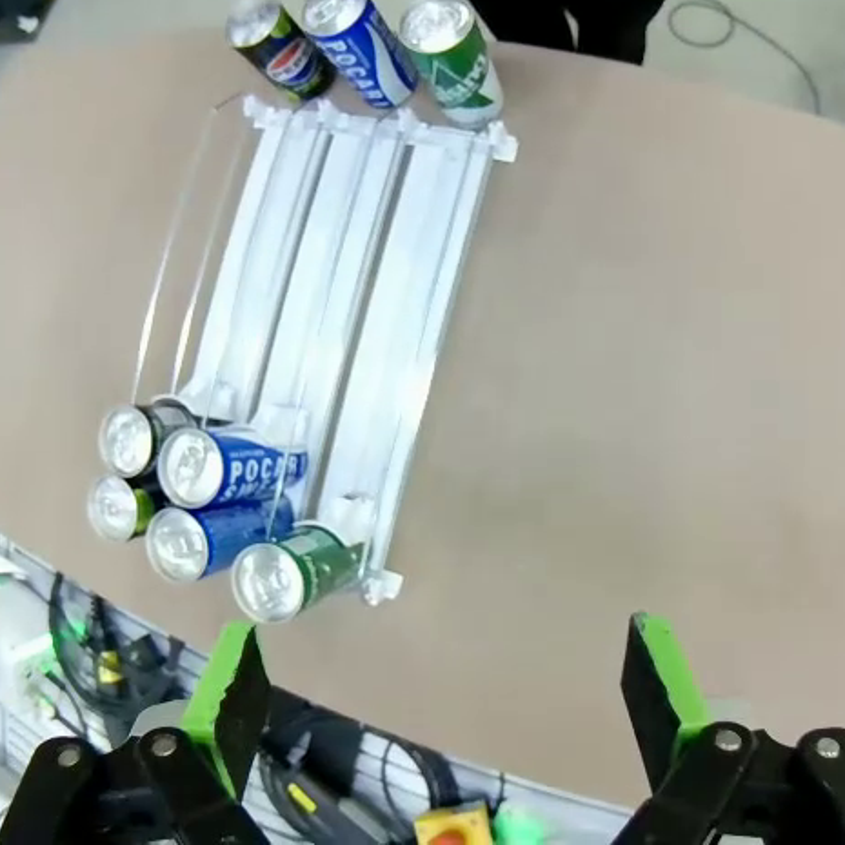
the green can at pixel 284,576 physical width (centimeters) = 4.4
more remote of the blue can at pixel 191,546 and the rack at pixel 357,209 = rack
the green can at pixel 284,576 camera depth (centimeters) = 39.2
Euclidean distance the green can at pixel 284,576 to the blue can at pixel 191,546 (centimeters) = 7.1
